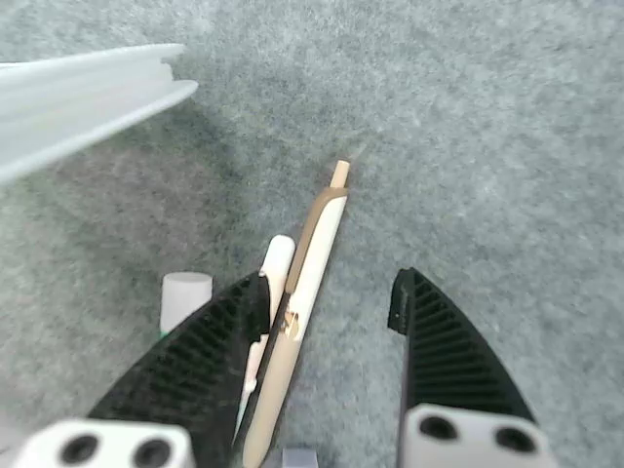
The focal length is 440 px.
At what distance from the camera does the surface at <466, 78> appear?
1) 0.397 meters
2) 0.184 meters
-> 2
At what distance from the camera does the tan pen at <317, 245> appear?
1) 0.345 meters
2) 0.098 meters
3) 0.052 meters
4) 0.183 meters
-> 4
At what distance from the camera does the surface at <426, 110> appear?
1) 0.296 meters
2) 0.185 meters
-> 2
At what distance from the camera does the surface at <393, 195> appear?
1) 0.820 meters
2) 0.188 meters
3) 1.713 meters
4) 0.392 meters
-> 2
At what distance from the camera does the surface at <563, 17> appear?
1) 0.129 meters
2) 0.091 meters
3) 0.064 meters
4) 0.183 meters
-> 4
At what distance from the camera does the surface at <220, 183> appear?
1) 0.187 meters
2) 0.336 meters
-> 1
